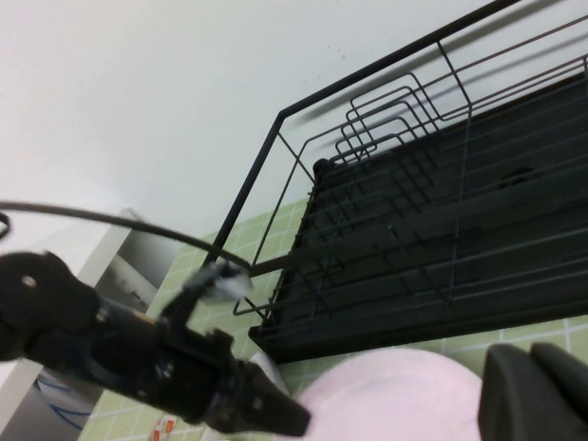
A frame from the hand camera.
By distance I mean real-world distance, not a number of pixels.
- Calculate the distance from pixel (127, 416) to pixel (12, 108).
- ~20.1 inches
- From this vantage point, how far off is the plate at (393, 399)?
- ~17.9 inches
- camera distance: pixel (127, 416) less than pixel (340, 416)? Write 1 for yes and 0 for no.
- 0
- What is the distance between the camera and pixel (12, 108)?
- ~35.0 inches
